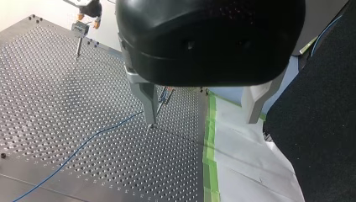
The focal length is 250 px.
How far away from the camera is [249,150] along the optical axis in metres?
1.008

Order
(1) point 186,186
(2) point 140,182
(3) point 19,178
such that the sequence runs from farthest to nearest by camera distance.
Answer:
1. (1) point 186,186
2. (2) point 140,182
3. (3) point 19,178

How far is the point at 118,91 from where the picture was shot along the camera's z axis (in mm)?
918

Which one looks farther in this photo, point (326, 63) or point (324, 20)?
point (324, 20)

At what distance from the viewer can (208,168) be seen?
0.815 metres

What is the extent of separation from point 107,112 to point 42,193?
0.322 meters

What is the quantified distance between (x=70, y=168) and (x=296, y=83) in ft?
3.071

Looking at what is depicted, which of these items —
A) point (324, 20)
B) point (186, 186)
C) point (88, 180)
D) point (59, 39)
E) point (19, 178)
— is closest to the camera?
point (19, 178)

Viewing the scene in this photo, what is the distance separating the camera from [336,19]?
4.409ft

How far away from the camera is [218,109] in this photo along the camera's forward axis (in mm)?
1117

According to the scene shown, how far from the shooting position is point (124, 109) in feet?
2.803

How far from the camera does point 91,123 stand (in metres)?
0.750

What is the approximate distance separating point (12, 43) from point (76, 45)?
22.6 centimetres

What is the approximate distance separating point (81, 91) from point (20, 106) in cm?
19.0

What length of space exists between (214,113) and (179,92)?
0.563 ft

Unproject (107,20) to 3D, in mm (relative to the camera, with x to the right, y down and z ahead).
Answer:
(-376, -454, 1320)

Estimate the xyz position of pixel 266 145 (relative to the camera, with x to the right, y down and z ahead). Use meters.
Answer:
(0.368, 0.155, 1.098)

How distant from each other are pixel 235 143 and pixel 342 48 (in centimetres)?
51.1

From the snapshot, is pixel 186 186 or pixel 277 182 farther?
pixel 277 182

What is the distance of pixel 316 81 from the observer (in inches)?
39.10

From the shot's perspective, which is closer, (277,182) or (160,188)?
(160,188)

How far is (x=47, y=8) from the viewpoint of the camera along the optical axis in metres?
1.142

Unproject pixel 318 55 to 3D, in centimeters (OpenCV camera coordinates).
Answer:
(55.1, -21.5, 102.6)
